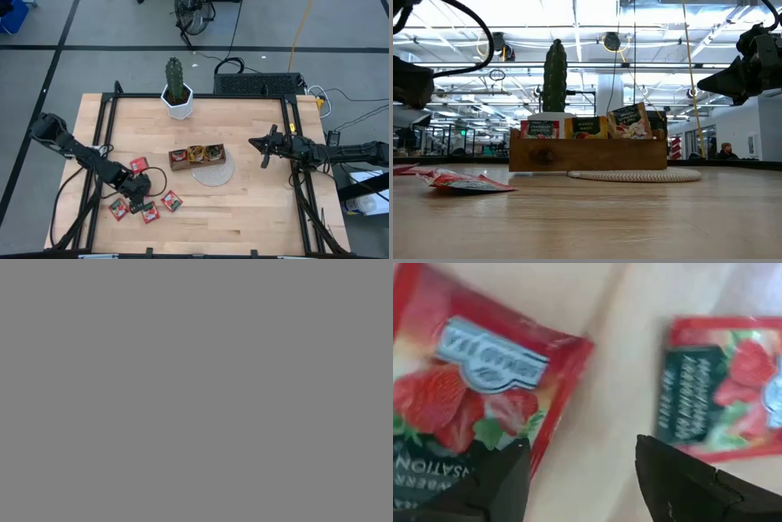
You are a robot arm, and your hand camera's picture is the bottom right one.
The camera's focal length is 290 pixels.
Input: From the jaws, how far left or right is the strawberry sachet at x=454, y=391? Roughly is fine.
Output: 4 cm to the left
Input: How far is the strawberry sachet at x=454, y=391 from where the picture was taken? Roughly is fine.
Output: 9 cm
